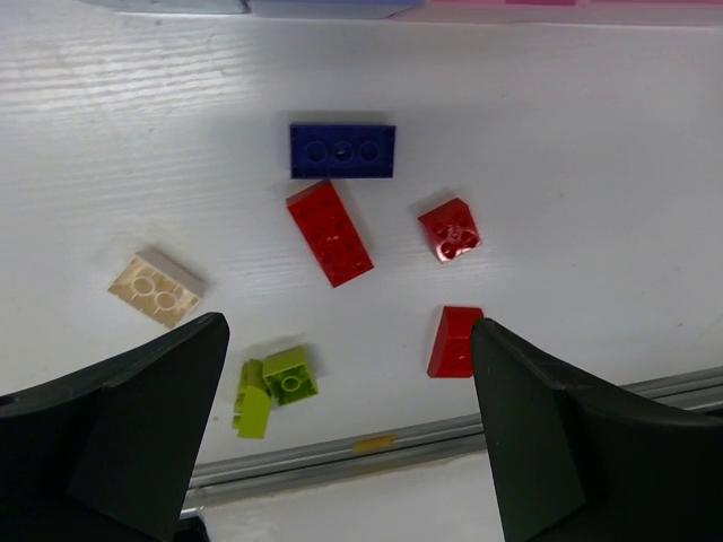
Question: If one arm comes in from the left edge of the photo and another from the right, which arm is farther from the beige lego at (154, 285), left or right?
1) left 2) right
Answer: 2)

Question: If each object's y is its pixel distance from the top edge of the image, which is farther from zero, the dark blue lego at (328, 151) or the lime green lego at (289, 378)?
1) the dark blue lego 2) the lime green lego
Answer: 2)

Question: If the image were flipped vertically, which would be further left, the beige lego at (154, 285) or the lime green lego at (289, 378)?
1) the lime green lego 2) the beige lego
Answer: 2)

